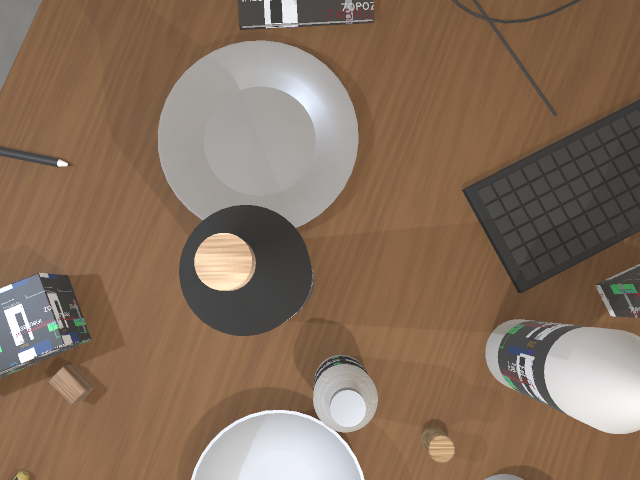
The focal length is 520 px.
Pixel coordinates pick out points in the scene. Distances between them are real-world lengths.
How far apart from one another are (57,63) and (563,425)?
70.1 cm

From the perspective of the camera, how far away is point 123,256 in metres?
0.581

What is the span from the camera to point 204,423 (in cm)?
56.2

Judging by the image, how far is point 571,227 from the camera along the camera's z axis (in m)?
0.569

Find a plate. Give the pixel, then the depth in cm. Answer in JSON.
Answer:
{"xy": [258, 132], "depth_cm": 59.3}

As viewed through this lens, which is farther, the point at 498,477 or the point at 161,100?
the point at 161,100

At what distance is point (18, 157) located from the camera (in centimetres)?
58.5

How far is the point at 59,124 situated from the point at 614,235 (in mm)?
637

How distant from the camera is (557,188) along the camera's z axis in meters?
0.577

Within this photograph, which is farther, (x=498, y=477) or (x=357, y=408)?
(x=498, y=477)

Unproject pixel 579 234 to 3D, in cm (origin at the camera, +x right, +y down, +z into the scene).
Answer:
(28.5, -0.6, 57.1)

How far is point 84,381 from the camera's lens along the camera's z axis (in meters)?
0.555

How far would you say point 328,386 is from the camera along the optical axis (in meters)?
0.461

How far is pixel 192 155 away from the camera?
58.5 cm

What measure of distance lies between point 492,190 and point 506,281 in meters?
0.103

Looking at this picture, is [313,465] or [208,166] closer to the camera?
[313,465]

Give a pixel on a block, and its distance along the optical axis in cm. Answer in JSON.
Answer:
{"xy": [71, 384], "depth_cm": 54.2}

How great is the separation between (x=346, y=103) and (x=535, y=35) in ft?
0.794

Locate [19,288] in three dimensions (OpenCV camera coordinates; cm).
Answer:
(-29.8, 4.8, 51.5)
